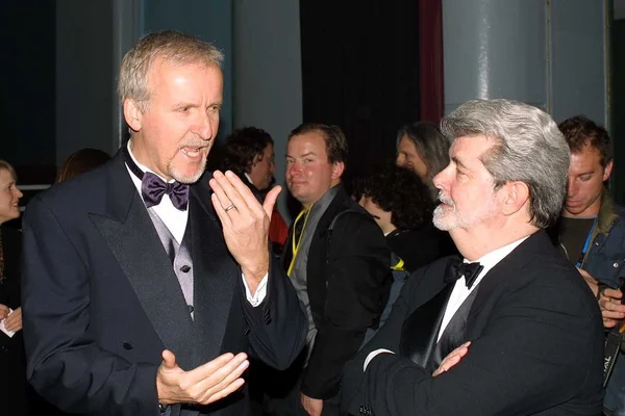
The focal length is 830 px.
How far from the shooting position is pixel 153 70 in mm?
2297

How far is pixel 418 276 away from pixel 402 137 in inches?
95.0

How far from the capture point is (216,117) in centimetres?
238

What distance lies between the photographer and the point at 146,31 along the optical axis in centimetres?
718

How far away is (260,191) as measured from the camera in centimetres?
555

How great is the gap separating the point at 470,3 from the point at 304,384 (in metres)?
3.04

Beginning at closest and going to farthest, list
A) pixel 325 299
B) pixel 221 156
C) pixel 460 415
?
pixel 460 415
pixel 325 299
pixel 221 156

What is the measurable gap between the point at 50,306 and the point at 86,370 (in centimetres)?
19

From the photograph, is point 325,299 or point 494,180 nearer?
point 494,180

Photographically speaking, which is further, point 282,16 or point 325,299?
point 282,16

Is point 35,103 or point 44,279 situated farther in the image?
point 35,103

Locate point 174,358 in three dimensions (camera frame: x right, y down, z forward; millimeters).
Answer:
(-340, 371, 2051)

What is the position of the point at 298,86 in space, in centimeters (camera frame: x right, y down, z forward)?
(-12, -106, 728)

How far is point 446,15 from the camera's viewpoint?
570cm

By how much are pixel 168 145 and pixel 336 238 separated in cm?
148

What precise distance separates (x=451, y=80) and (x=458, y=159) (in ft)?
11.2

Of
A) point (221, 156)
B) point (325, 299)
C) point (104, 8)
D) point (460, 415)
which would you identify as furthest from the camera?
point (104, 8)

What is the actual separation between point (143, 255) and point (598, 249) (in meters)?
2.16

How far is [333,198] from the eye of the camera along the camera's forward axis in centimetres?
394

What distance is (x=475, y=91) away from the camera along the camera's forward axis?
5598mm

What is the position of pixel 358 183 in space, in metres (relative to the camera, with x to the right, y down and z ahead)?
(0.26, -0.13, 4.59)

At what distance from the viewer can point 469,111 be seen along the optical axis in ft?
8.00

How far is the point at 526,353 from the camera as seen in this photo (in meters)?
2.12
